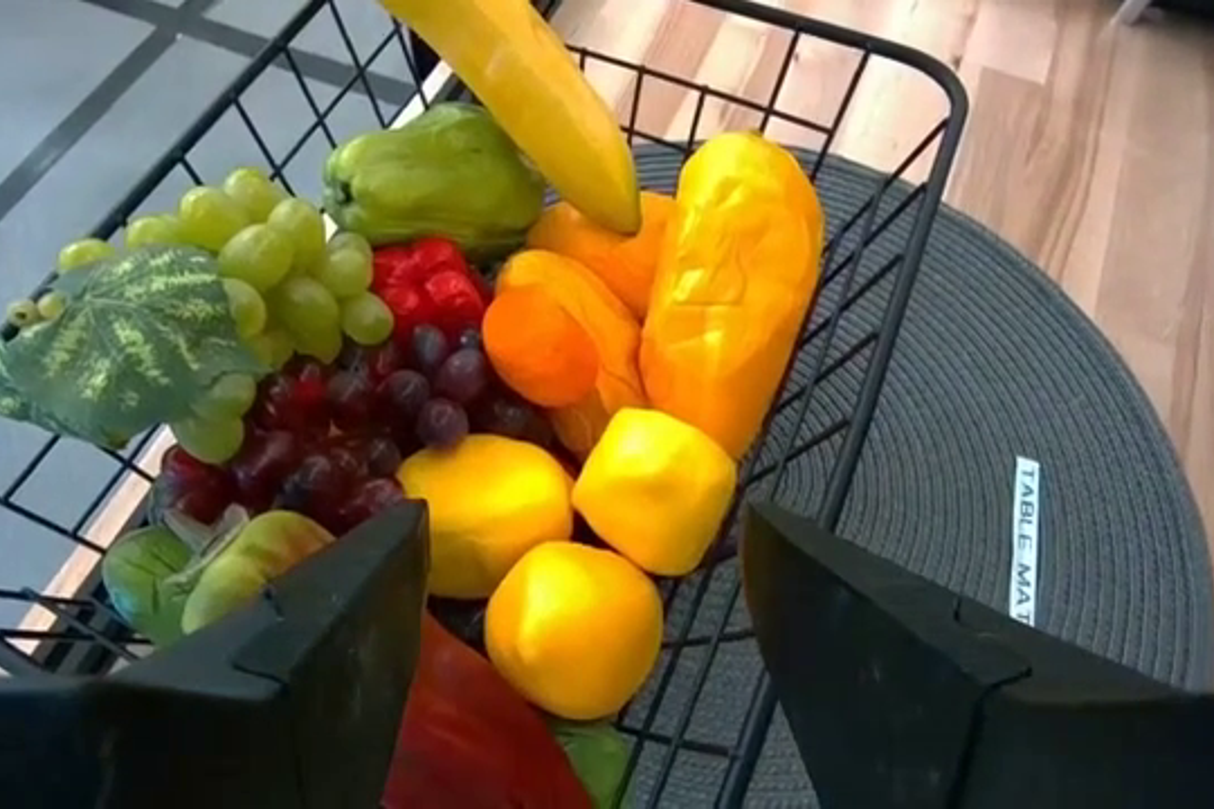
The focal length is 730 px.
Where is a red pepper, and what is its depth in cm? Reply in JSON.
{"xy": [430, 288], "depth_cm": 27.2}
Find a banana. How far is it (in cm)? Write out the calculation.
Position in the image: (491, 34)
Opposite edges: (500, 124), (572, 56)
Size in pixels = √((572 − 500)² + (124 − 56)²) = 99 px
Actual size ≈ 3.7 cm
Distance = focal length × actual size ÷ size in pixels = 730 × 3.7 ÷ 99 = 27.3 cm
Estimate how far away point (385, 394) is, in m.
0.245
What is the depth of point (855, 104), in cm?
39.8
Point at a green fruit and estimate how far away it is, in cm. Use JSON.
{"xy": [430, 178], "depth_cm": 28.3}
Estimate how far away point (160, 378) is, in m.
0.179
